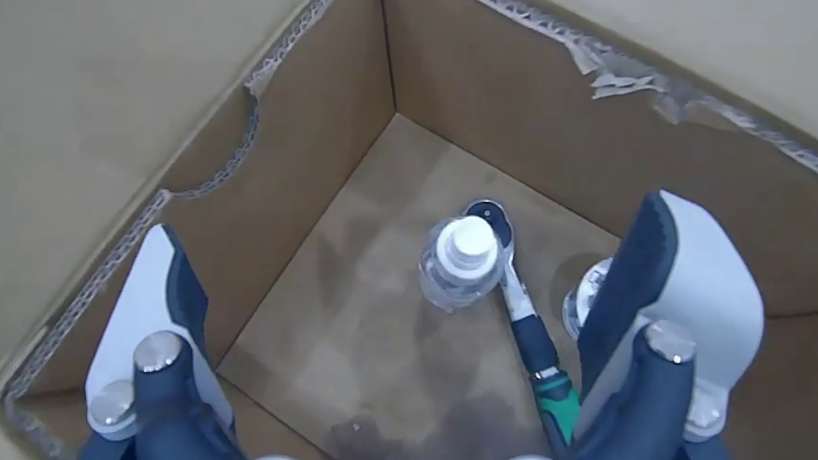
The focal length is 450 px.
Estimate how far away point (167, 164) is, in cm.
15.8
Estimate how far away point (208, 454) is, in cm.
6.7
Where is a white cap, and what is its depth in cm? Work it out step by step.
Pixel: (468, 248)
Edge pixels: (452, 220), (481, 277)
Apparent size = sqrt((481 - 452)^2 + (277 - 220)^2) = 64 px
True size: about 3.0 cm
Depth = focal length * true size / apparent size = 450 * 3.0 / 64 = 21.1 cm
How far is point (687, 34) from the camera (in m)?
0.157
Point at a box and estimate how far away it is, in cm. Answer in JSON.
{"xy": [115, 7], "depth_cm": 14.2}
